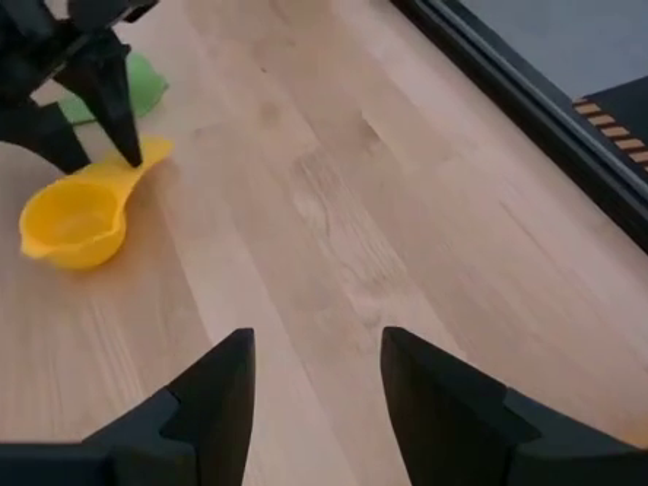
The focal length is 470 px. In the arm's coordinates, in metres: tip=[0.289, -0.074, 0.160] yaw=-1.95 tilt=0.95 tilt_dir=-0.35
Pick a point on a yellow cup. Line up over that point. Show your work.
Yellow cup: pixel (72, 221)
Where the gripper would land: (305, 479)
Gap right in the image ≈ -0.159 m
Gap up in the image ≈ 0.168 m
Image right, in the arm's axes = (cos(yaw), sin(yaw)) = (cos(-1.95), sin(-1.95)) = (-0.370, -0.929)
Image up, in the arm's axes = (-sin(yaw), cos(yaw)) = (0.929, -0.370)
Move = gap right * image right + gap up * image up = -0.159 * (-0.370, -0.929) + 0.168 * (0.929, -0.370) = (0.215, 0.086) m
Goal = tip + move = (0.289, -0.074) + (0.215, 0.086) = (0.504, 0.012) m
Distance to move = sqrt(0.215^2 + 0.086^2) = 0.232 m
Lined up already (within 0.02 m)? 0.232 >= 0.02, so no
